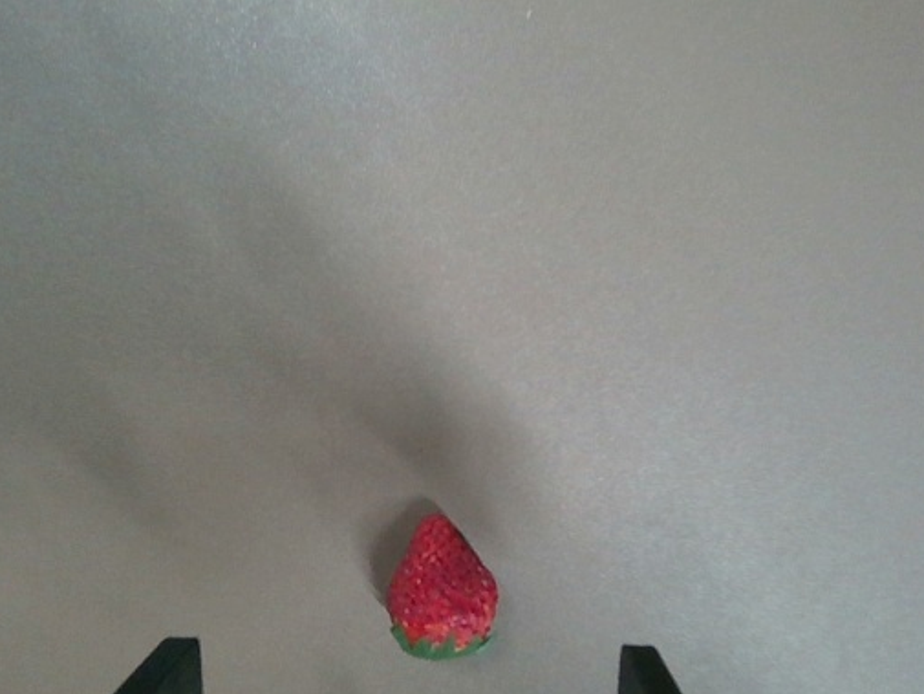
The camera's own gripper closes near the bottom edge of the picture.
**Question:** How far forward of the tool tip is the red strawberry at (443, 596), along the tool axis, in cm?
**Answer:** Around 2.8 centimetres to go.

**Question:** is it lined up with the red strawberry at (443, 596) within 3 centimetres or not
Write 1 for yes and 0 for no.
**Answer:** 1

